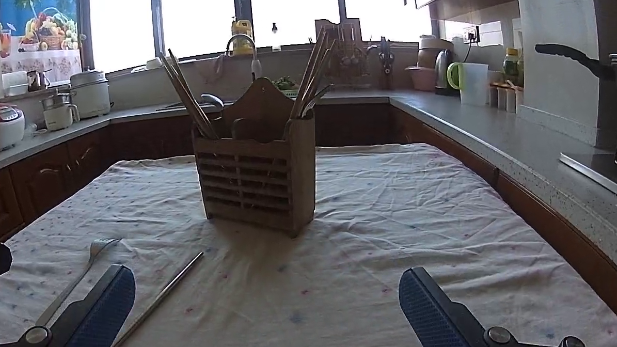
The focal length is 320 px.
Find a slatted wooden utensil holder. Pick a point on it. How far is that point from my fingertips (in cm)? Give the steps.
Where the fingertips would meet: at (267, 263), depth ~ 12.9 cm
Slatted wooden utensil holder: at (256, 183), depth ~ 37.8 cm
Ahead = object depth - fingertip depth = 37.8 - 12.9 = 24.9 cm
Right of the fingertips ~ -1.1 cm
Down from the fingertips ~ -2.8 cm
Total distance = sqrt(ahead**2 + right**2 + down**2) = sqrt(24.9**2 + (-1.1)**2 + (-2.8)**2) = 25.1 cm
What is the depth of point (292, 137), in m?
0.340
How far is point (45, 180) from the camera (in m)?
1.103
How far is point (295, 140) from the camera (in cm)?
34.6
